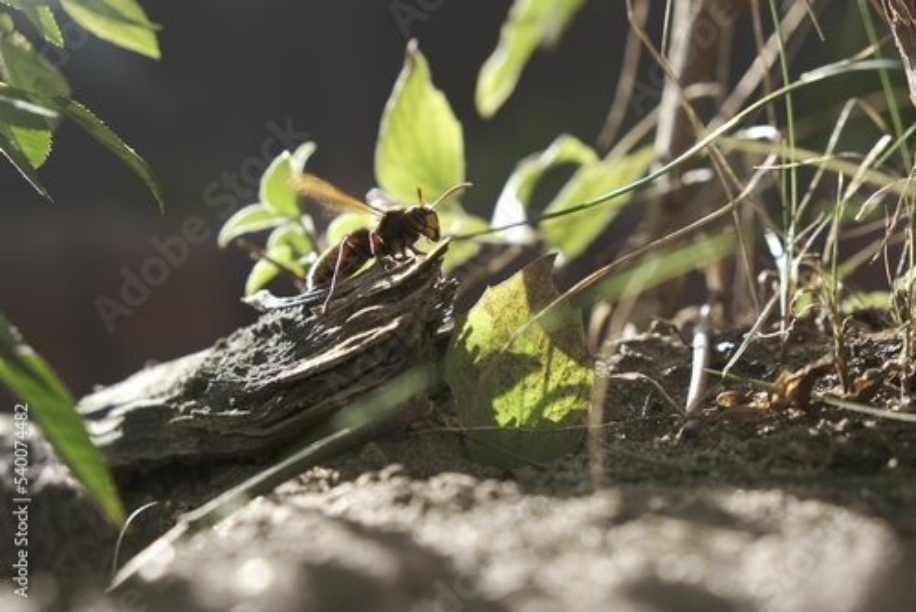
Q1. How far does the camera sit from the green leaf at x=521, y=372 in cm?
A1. 27.2

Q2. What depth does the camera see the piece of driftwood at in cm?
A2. 27.6

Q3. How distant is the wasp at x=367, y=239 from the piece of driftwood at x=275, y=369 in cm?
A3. 3.9

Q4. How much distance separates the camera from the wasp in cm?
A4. 30.5

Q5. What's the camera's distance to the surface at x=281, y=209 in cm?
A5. 33.2

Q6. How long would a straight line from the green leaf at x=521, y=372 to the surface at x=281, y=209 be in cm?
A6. 8.0

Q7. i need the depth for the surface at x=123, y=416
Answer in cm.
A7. 29.8

